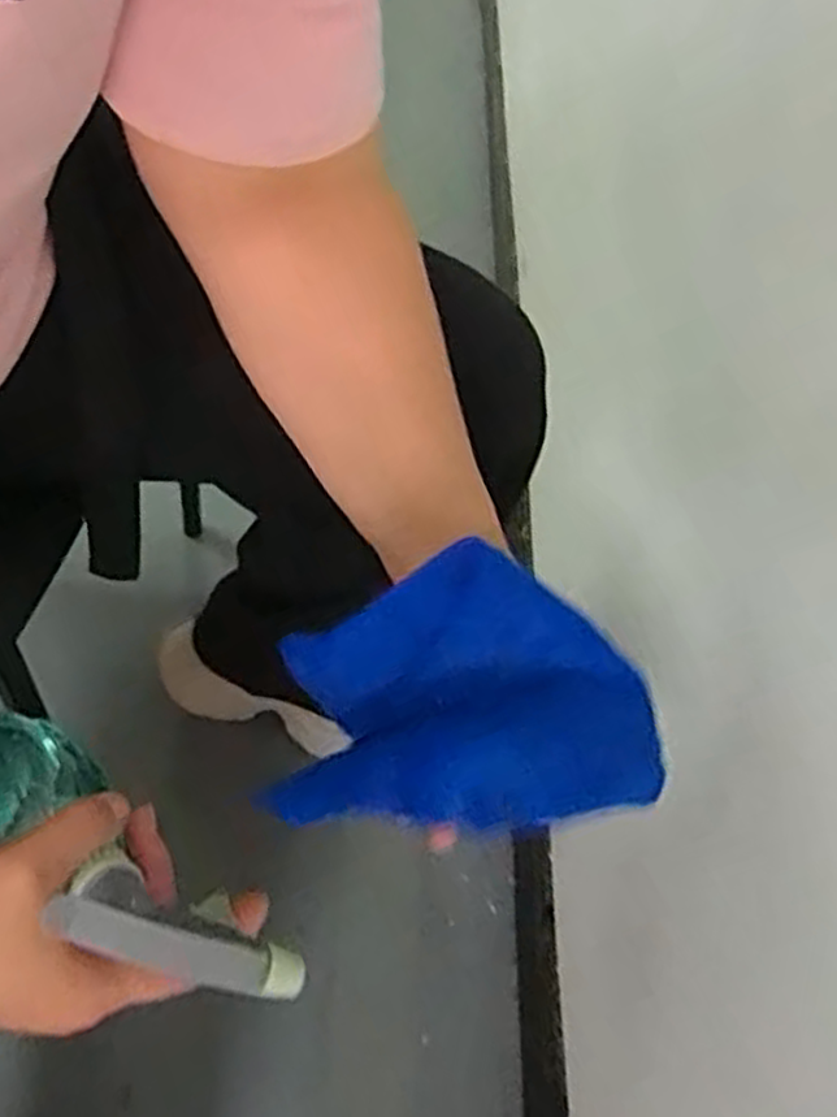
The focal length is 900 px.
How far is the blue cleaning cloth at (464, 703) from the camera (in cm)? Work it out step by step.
Opposite edges: (265, 793), (661, 790)
True size: about 16.5 cm
Size in the image = sqrt((661 - 265)^2 + (793 - 790)^2) = 396 px
Distance = focal length * true size / size in the image = 900 * 16.5 / 396 = 37.5 cm
